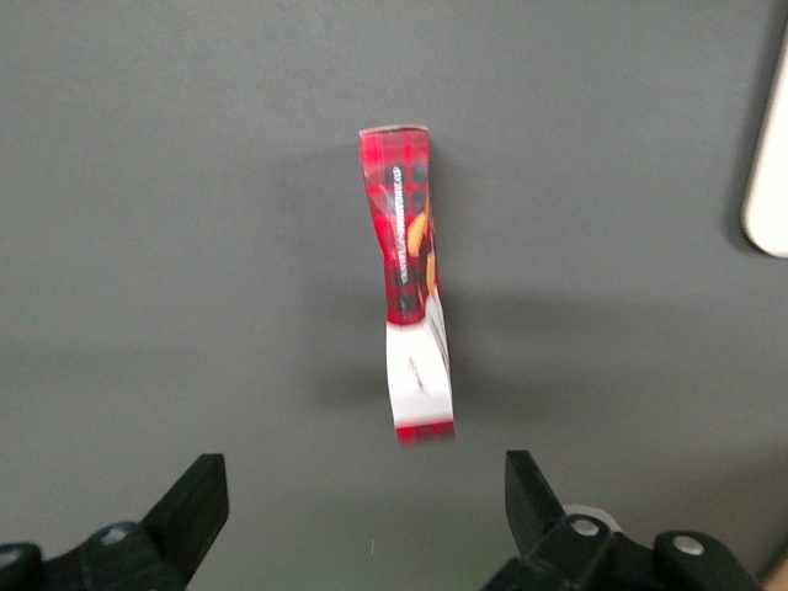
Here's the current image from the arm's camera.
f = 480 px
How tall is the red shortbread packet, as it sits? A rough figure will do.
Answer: 9cm
